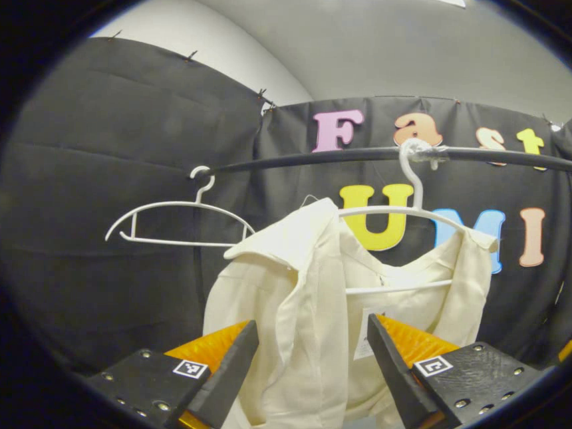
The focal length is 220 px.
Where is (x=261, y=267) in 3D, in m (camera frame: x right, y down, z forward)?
(-0.022, 0.050, 0.173)

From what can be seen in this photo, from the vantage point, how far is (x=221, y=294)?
176 mm

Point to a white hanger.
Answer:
(411, 209)

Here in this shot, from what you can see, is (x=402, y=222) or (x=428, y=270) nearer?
(x=428, y=270)

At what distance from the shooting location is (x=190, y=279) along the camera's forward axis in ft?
3.066

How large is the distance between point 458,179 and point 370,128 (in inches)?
21.50

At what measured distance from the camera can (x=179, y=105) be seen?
851 mm

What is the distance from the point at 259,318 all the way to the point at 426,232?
0.815 metres

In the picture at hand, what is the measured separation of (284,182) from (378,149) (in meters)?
0.861

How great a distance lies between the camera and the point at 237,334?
12.2 cm

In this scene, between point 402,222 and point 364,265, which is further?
point 402,222

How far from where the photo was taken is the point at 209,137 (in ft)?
3.339

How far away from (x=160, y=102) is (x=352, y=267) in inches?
43.63

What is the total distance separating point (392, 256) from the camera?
0.789 metres

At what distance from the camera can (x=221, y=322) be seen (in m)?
0.169

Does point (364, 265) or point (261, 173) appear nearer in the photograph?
point (364, 265)

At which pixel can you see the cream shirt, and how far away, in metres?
(310, 318), 0.160 metres

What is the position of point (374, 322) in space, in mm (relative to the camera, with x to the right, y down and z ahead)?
(61, 89, 124)

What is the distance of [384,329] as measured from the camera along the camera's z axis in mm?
111

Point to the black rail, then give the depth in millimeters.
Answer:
(483,155), 179 millimeters
